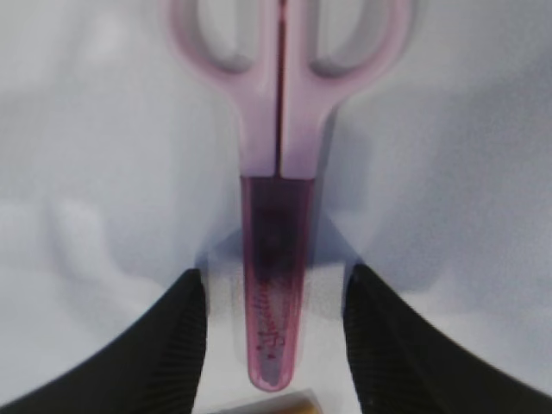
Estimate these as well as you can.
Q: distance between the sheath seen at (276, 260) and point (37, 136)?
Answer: Roughly 69 millimeters.
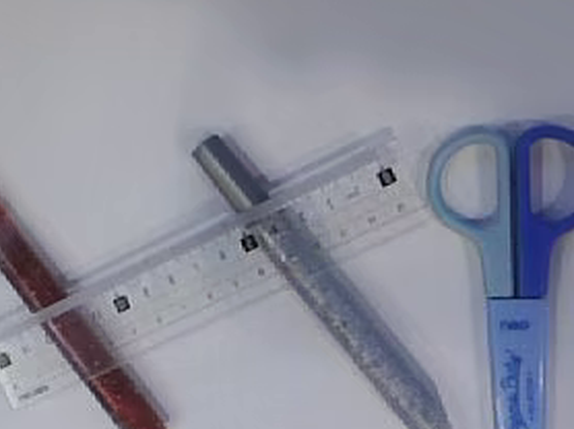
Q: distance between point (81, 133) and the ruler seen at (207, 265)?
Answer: Roughly 70 millimeters.
